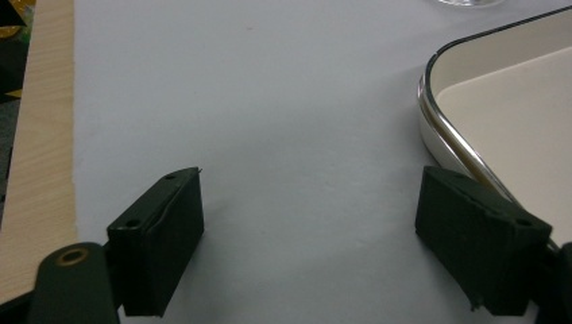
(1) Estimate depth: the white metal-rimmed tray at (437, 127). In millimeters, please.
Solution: 105 millimetres
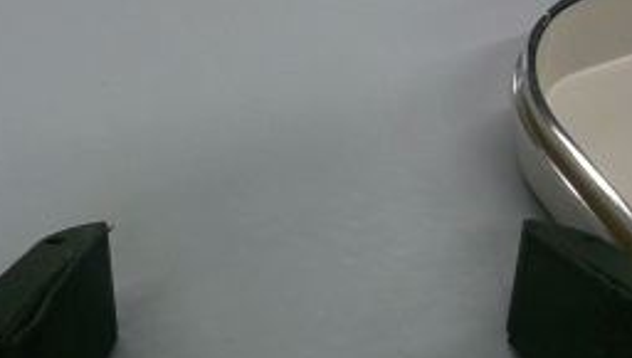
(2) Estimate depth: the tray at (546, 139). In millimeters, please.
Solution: 109 millimetres
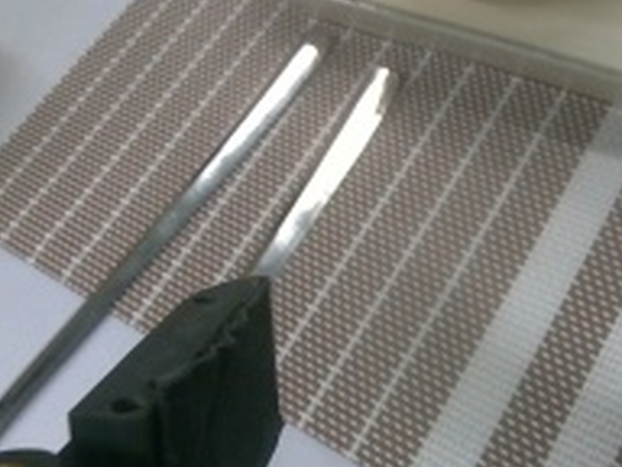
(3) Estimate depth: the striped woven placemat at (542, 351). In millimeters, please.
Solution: 135 millimetres
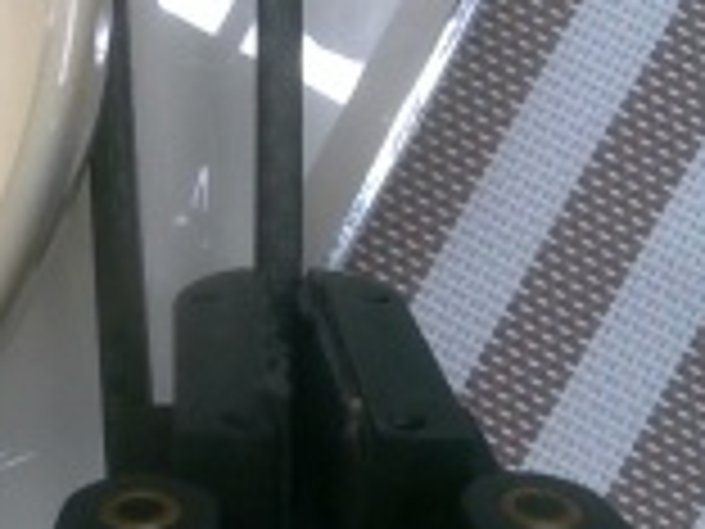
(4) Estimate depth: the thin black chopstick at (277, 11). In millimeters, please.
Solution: 100 millimetres
